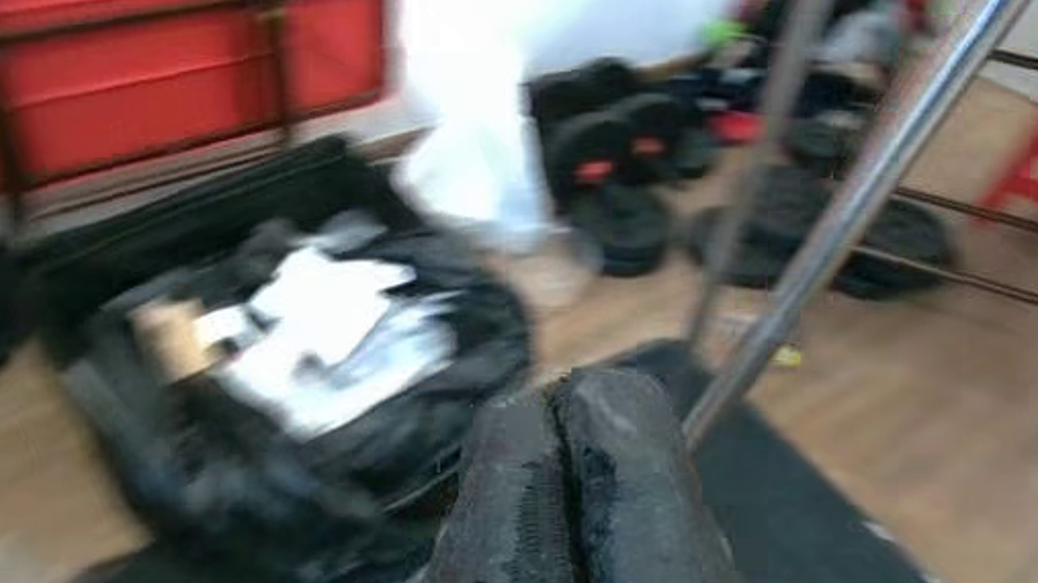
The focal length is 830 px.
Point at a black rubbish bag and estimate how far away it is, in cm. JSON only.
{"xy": [322, 506], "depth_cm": 82.9}
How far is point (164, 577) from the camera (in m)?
0.928
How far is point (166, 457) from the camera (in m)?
0.818
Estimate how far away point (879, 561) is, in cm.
105.2
